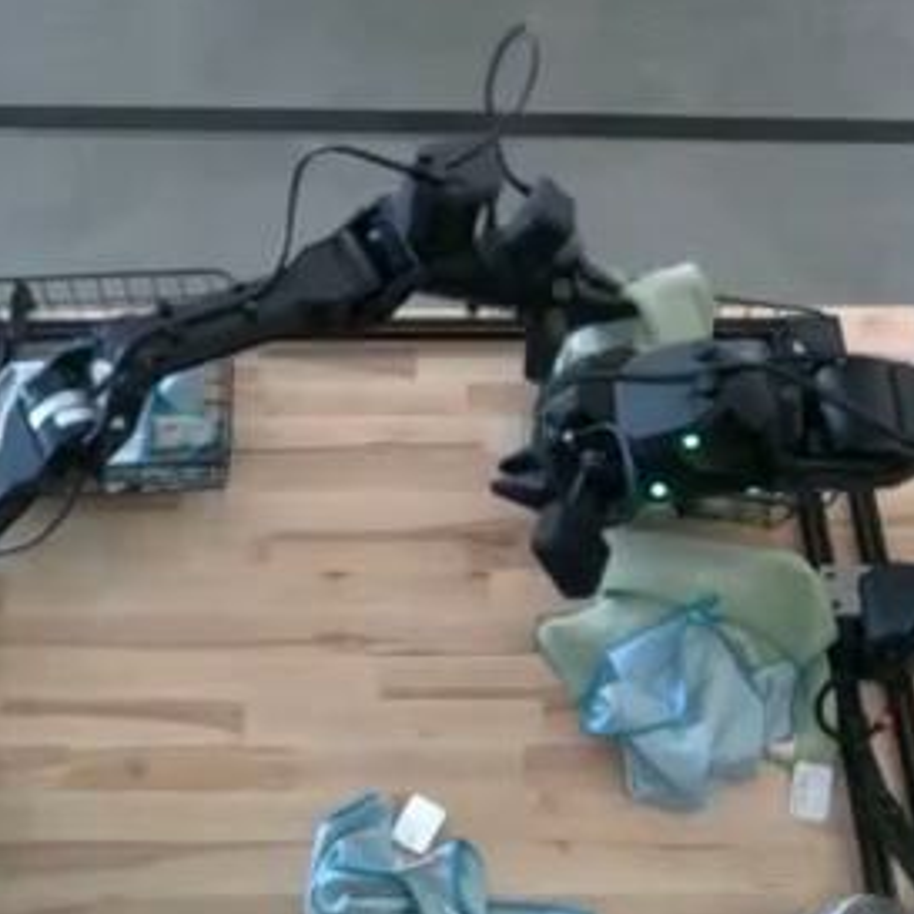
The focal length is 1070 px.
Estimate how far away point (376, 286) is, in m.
0.82
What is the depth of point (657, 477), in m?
0.67
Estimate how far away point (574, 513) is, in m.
0.66
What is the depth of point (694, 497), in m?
0.67
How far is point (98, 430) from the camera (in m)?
0.79
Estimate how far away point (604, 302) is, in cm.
86.5
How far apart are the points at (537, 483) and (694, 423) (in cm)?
16.1
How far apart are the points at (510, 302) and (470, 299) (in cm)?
3.2
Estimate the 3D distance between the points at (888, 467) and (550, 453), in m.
0.23
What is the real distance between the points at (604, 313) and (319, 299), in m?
0.24
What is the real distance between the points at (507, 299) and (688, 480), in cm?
25.8
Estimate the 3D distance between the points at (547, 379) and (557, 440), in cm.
10.4
